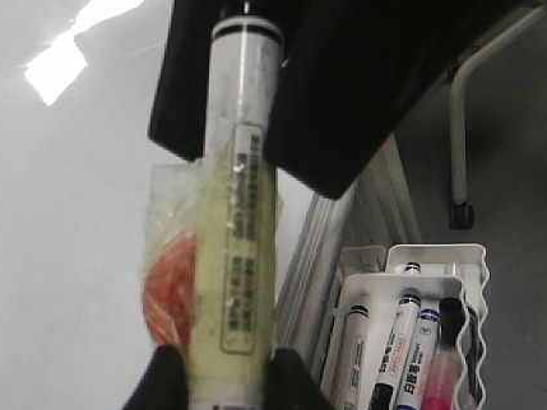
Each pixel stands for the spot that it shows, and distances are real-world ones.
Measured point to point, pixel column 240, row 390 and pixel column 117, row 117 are 21 cm apart.
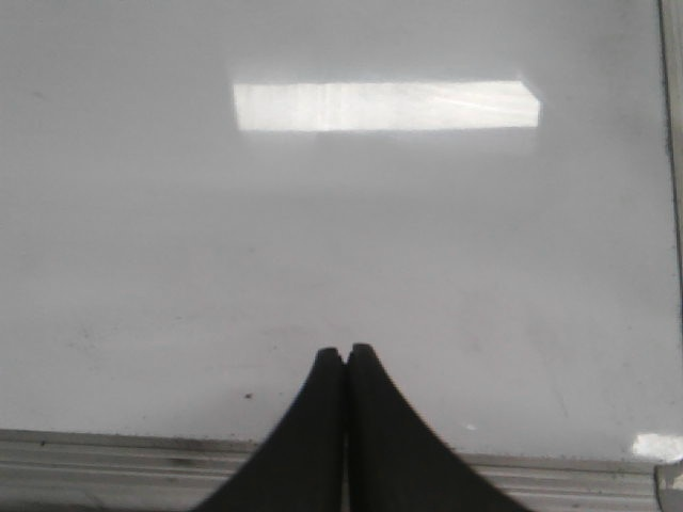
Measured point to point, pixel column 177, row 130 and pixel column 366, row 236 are 7 cm apart.
